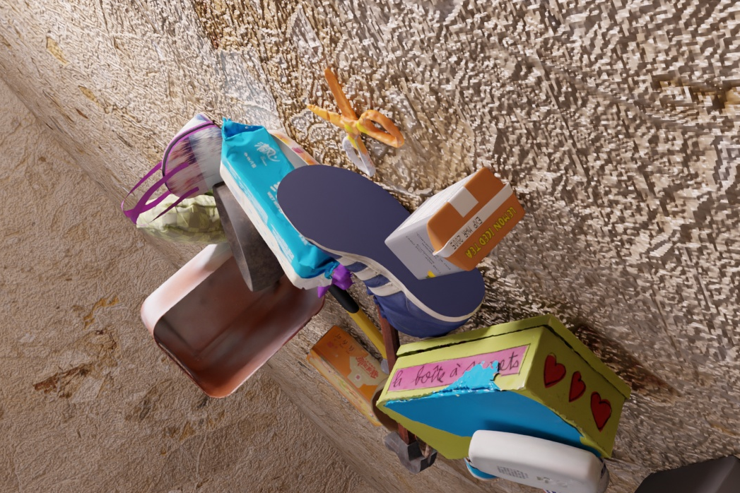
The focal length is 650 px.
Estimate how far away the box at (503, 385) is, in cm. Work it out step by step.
Opposite edges: (383, 389), (630, 390)
Real size parallel to the image plane ~ 24.0 cm
Size in pixels = sqrt((630 - 383)**2 + (390 - 389)**2) = 247 px
Distance from the camera = focal length * real size / size in pixels = 650 * 24.0 / 247 = 63.2 cm
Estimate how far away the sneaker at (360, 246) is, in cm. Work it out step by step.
Opposite edges: (290, 171), (464, 323)
Real size parallel to the image plane ~ 24.3 cm
Size in pixels = sqrt((464 - 290)**2 + (323 - 171)**2) = 231 px
Distance from the camera = focal length * real size / size in pixels = 650 * 24.3 / 231 = 68.4 cm
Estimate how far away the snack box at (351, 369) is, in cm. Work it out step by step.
Opposite edges: (308, 353), (382, 424)
Real size parallel to the image plane ~ 19.2 cm
Size in pixels = sqrt((382 - 308)**2 + (424 - 353)**2) = 103 px
Distance from the camera = focal length * real size / size in pixels = 650 * 19.2 / 103 = 121.2 cm
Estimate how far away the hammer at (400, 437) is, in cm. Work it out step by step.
Opposite edges: (378, 309), (429, 467)
Real size parallel to the image plane ~ 23.1 cm
Size in pixels = sqrt((429 - 378)**2 + (467 - 309)**2) = 166 px
Distance from the camera = focal length * real size / size in pixels = 650 * 23.1 / 166 = 90.5 cm
